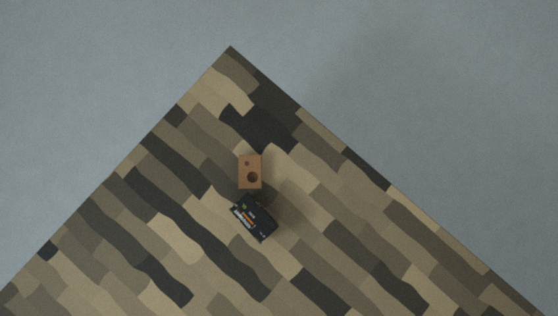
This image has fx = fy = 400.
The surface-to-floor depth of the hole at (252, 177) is 1.7 cm.
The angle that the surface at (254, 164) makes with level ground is 0°.
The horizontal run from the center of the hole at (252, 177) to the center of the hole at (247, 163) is 2.8 cm.
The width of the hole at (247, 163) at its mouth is 0.9 cm.
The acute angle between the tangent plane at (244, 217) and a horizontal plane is 0°.
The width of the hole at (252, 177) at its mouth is 2.2 cm.
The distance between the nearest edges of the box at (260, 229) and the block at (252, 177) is 0.8 cm.
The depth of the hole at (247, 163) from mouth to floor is 0.5 cm.
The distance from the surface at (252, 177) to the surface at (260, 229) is 12.0 cm.
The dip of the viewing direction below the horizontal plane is 83°.
